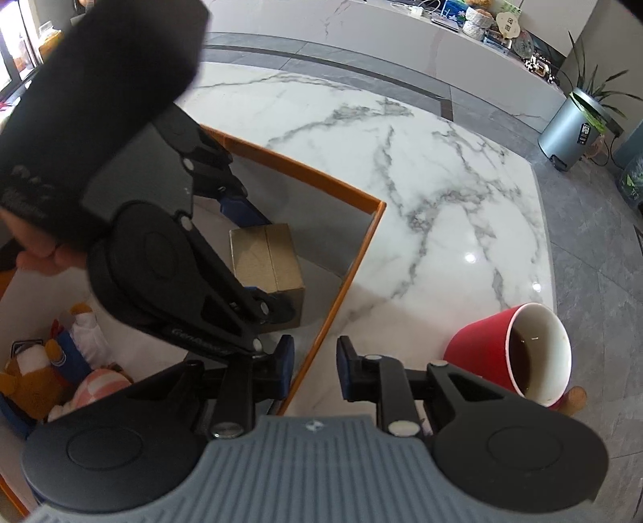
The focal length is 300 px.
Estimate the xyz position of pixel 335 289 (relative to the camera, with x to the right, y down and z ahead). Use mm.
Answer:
(15, 15, 259)

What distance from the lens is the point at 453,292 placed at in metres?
0.285

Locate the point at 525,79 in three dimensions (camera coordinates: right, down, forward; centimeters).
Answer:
(109.9, -101.7, 103.9)

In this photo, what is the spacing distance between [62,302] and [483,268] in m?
0.432

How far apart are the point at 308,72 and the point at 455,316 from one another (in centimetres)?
129.3

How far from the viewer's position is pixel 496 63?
3.446 feet

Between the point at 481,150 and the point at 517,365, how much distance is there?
33.9cm

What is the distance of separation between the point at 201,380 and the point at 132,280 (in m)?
0.038

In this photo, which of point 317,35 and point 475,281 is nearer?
point 475,281

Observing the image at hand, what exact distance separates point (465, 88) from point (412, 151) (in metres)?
1.398

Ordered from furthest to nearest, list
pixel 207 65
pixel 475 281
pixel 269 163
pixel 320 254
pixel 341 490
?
pixel 207 65 → pixel 475 281 → pixel 320 254 → pixel 269 163 → pixel 341 490

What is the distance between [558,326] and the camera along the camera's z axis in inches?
7.15

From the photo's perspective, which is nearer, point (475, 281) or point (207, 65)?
point (475, 281)

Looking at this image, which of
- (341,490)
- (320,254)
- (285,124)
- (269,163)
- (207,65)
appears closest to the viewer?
(341,490)

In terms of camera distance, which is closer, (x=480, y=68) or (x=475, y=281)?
(x=475, y=281)

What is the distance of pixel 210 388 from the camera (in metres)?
0.082

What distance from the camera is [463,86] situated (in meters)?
1.253

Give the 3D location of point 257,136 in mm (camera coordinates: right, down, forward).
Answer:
(-75, -169, 342)

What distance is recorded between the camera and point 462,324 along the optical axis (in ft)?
0.889

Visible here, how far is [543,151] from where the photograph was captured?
3.856ft

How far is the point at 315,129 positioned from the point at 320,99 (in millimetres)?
77

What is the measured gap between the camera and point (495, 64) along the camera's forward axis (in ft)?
3.459
